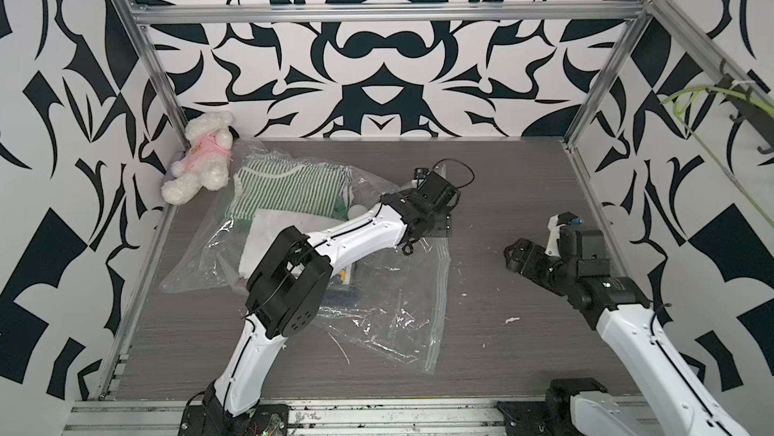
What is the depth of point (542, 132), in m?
1.245
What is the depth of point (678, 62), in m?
0.864
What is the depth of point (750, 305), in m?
0.695
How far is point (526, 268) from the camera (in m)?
0.740
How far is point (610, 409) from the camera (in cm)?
59.8
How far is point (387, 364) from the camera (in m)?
0.824
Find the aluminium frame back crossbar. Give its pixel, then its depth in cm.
(223, 11), 95.6 cm
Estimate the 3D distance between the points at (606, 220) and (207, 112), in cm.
116.9
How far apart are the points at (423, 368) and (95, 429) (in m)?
0.635
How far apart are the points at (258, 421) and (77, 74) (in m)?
0.751
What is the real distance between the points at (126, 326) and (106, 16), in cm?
69.3
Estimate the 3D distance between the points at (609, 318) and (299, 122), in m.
0.925
